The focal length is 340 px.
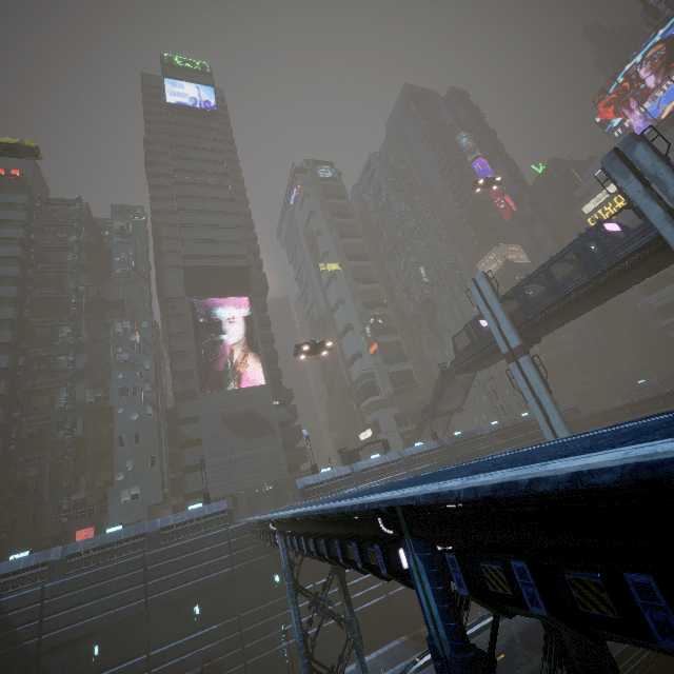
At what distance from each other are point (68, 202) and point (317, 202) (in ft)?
157

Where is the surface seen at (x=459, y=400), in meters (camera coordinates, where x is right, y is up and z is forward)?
(16.16, -8.39, 44.38)

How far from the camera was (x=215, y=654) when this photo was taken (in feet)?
78.4

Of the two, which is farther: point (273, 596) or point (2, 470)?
point (2, 470)

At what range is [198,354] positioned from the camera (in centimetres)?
6419

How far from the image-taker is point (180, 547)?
26.1 meters

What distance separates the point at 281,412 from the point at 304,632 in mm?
32433

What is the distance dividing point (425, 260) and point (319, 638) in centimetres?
6557

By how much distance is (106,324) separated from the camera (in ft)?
146

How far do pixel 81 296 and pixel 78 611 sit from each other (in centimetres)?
3672

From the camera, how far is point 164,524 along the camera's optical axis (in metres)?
26.9

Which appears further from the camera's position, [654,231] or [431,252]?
[431,252]

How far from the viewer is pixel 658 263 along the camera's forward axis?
23.6m

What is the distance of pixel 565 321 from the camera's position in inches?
1215

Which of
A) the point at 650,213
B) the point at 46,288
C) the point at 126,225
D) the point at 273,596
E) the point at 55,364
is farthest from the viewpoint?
the point at 126,225

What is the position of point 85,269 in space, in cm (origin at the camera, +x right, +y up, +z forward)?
(-3489, 944, 4681)

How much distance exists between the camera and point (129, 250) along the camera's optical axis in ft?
165

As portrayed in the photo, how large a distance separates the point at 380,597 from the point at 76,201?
6271 cm

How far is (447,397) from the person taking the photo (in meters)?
42.8

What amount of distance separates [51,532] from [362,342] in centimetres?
4940

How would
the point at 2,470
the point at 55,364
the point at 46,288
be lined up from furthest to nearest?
the point at 46,288 → the point at 55,364 → the point at 2,470

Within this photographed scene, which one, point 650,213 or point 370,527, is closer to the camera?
point 370,527

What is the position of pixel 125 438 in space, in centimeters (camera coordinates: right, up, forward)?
(-2446, -1177, 3903)
